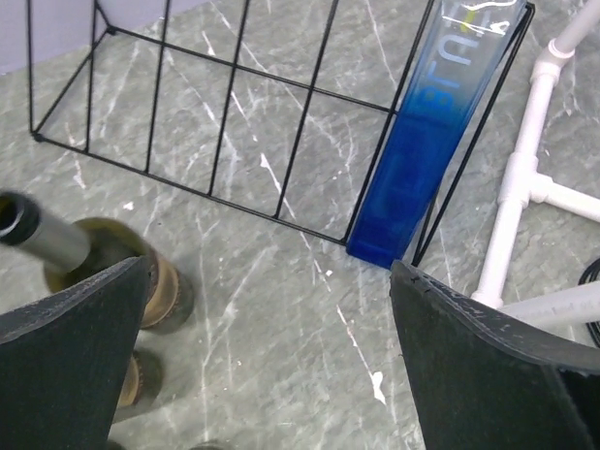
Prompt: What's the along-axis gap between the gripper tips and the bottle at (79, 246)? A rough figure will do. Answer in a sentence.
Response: Ignoring sideways offset, the bottle at (79, 246) is ahead of the fingertips along the gripper's pointing direction by 7 centimetres.

